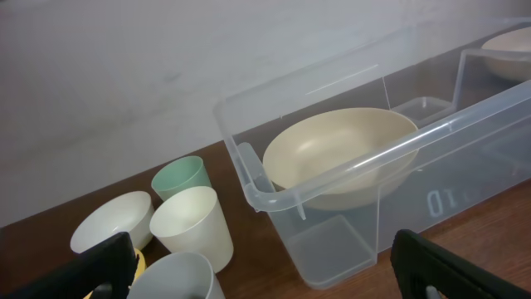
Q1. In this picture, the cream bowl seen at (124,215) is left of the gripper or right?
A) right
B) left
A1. B) left

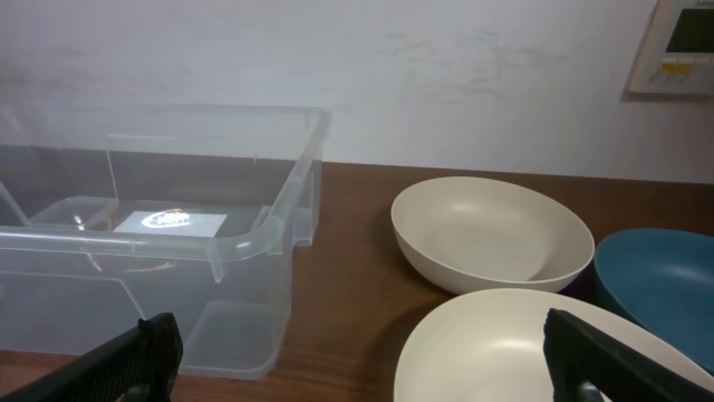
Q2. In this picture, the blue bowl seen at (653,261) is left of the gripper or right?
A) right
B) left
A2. A) right

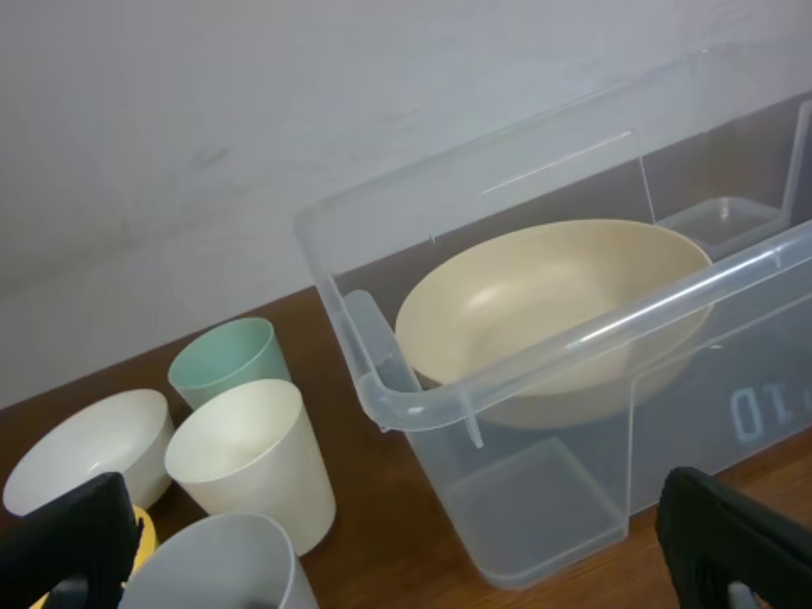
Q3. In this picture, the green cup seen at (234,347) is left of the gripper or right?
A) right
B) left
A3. B) left

